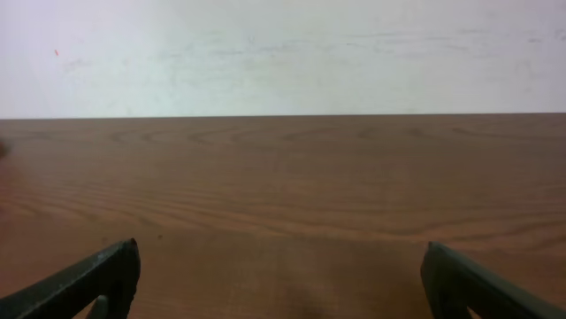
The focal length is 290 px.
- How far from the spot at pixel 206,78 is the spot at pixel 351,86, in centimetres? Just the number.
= 30.9
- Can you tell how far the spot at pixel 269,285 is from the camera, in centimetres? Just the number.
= 27.3
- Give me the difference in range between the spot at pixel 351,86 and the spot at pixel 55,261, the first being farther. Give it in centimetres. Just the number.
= 24.3
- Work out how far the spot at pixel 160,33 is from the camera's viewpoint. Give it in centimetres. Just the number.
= 59.4
